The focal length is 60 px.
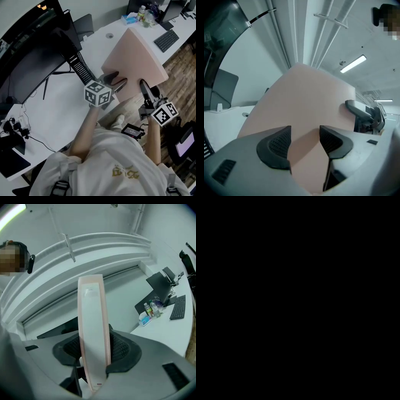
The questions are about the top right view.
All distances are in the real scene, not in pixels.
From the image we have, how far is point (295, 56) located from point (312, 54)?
369 millimetres

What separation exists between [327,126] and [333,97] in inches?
2.53

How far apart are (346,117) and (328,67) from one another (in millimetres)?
3362

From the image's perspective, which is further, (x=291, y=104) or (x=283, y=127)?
(x=291, y=104)

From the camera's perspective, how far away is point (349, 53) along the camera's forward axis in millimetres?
1386

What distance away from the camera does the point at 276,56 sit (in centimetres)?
84.5

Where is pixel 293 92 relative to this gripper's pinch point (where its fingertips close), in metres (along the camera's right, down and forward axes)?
(-0.033, -0.064, 0.013)

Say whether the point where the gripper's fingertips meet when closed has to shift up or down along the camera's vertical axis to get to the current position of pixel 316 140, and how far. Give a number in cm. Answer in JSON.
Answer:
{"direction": "down", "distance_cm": 2.7}

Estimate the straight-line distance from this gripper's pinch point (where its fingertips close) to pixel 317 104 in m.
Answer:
0.042

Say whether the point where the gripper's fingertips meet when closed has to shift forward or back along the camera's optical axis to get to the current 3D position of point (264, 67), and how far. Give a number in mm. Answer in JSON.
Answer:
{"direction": "forward", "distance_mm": 637}

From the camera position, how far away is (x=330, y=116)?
107 mm

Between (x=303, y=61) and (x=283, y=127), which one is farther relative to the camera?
(x=303, y=61)

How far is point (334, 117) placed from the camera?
10.5 centimetres

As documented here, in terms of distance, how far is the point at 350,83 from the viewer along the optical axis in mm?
2873

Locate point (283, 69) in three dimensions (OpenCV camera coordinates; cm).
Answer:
(-46.8, -71.3, 135.7)

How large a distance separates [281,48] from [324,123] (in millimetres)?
1258

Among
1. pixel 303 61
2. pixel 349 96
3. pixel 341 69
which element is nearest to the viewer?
pixel 349 96

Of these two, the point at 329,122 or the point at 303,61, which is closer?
the point at 329,122

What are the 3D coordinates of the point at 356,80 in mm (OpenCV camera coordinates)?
(3027, -975, 2347)

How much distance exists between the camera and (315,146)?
8.6 cm

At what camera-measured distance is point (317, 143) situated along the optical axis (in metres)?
0.089

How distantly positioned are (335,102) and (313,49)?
1.238 m

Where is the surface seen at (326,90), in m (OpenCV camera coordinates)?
(0.056, -0.016, 0.125)

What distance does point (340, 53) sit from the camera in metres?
1.630

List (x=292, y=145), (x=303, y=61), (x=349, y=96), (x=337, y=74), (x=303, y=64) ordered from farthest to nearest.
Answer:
(x=337, y=74) > (x=303, y=61) > (x=303, y=64) > (x=349, y=96) > (x=292, y=145)

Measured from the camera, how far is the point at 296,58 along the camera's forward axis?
121.3 cm

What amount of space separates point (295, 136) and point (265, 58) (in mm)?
999
